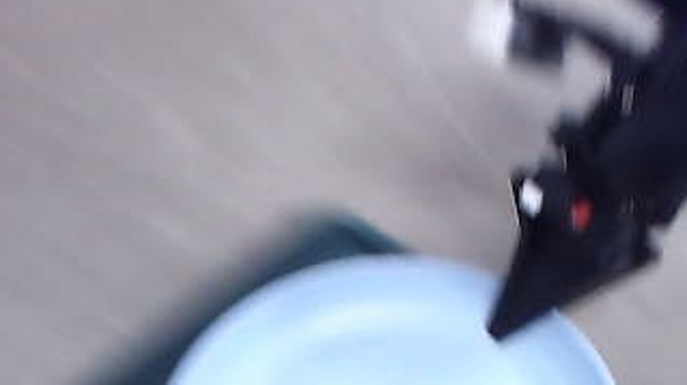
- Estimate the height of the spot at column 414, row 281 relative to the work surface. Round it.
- About 7 cm.
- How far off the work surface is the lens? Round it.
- About 42 cm.
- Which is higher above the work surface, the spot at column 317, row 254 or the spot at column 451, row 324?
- The spot at column 451, row 324.
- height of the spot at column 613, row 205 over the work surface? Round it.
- About 14 cm.
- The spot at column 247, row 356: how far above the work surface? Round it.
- About 7 cm.
